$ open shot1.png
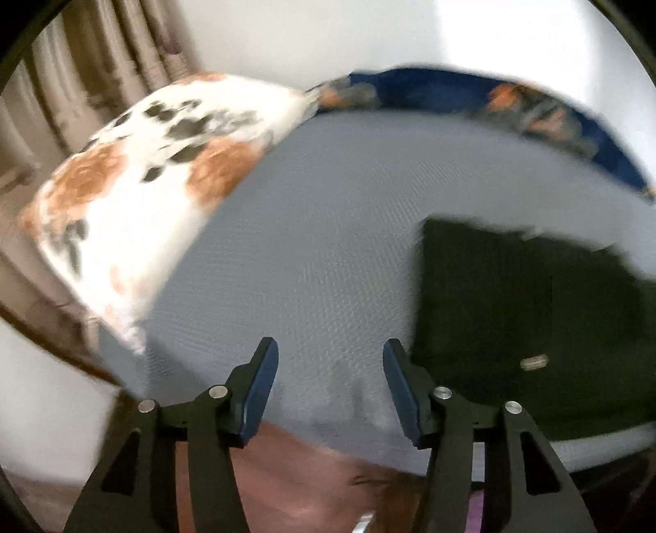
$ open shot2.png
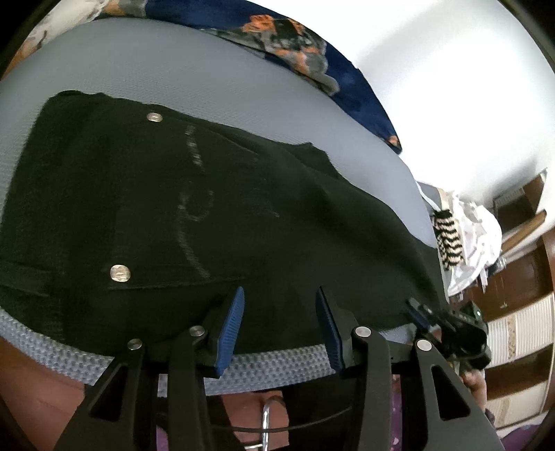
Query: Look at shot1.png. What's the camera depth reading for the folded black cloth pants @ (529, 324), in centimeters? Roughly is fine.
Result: 16 cm
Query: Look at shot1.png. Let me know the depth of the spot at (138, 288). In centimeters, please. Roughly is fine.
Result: 29 cm
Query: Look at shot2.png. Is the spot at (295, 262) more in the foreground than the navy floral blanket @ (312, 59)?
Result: yes
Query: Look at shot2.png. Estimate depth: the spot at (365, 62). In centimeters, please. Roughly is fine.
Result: 43 cm
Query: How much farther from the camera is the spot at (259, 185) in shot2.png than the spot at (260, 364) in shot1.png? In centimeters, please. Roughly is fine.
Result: 10 cm
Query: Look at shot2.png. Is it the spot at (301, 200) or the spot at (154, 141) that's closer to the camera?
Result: the spot at (154, 141)
